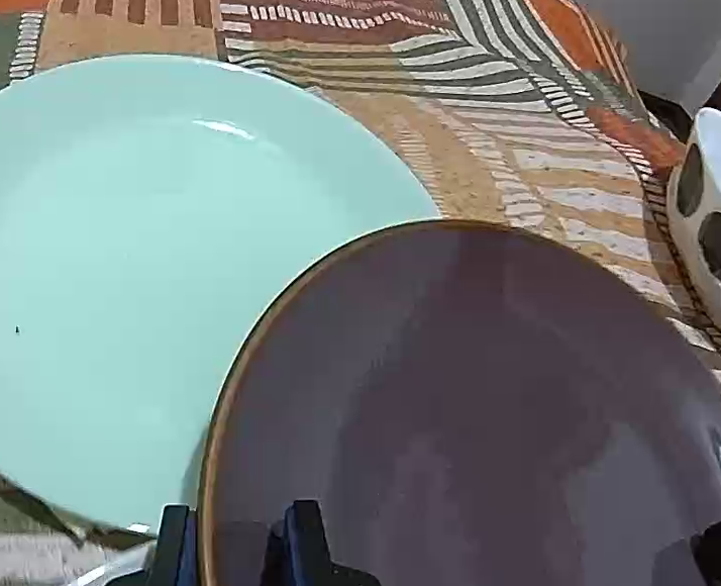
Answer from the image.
The camera is separated from the spot at (59, 351) by 16 centimeters.
The spot at (491, 270) and the spot at (59, 351) are 13 centimeters apart.
Measured from the camera, the spot at (491, 270) is 19 centimeters away.
Looking through the camera, the spot at (565, 6) is about 63 centimeters away.
Comparing how far the spot at (621, 14) and the spot at (529, 343) are from the camera, the nearer is the spot at (529, 343).
